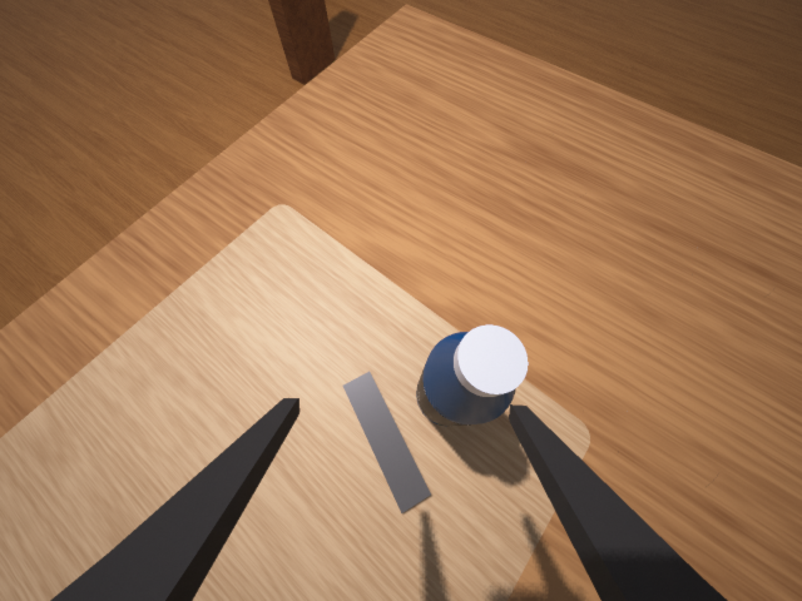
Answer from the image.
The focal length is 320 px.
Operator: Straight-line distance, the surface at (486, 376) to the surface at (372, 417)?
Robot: 16.2 cm
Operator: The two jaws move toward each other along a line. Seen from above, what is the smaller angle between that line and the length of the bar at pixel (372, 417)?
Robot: 60°
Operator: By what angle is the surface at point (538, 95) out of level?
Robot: 0°
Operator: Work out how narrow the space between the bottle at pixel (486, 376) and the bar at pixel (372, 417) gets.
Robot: 2.4 cm
